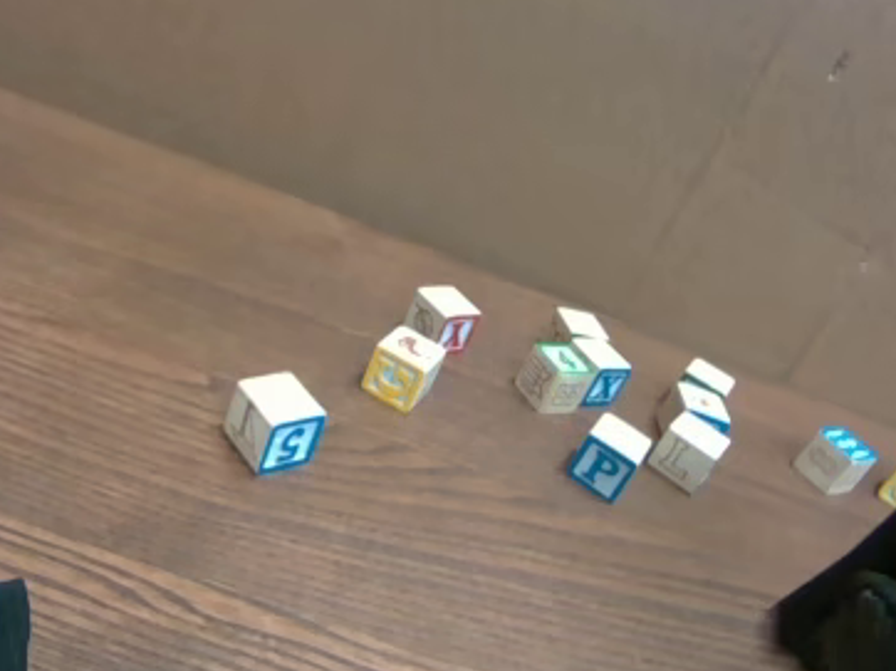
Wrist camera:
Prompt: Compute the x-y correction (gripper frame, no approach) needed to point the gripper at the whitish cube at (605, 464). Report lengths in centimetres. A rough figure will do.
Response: right 11 cm, then down 18 cm

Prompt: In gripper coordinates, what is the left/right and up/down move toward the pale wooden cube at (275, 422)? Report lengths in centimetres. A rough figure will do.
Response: left 5 cm, then down 11 cm

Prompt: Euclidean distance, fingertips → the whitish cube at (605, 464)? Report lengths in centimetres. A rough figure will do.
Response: around 35 cm

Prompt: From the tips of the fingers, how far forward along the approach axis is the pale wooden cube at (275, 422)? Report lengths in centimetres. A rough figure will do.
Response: around 22 cm

